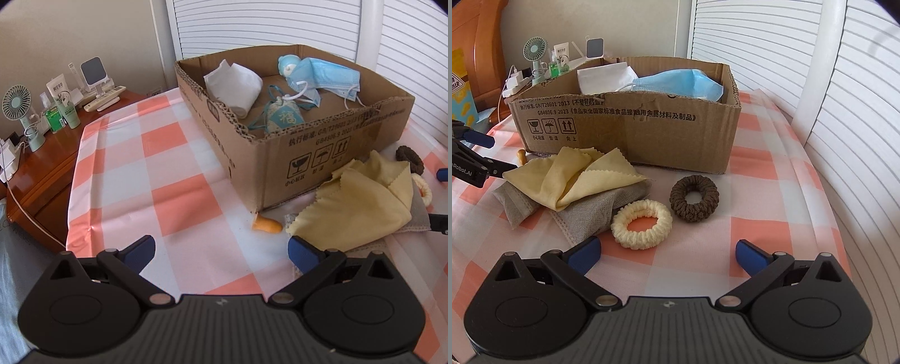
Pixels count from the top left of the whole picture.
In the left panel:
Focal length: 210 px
- lens-to-pixel (119, 150) distance: 25.3 cm
- lens-to-orange earplug at pixel (266, 224) distance: 15.7 cm
- lens-to-yellow cloth at pixel (361, 202) distance: 14.6 cm
- lens-to-checked tablecloth at pixel (139, 156) distance: 23.9 cm
- lens-to-pixel (241, 126) distance: 12.4 cm
- lens-to-cardboard box at pixel (321, 156) distance: 14.9 cm
- pixel (55, 155) or pixel (192, 150) farther away: pixel (55, 155)
- pixel (300, 292) compared to pixel (176, 101), nearer: pixel (300, 292)
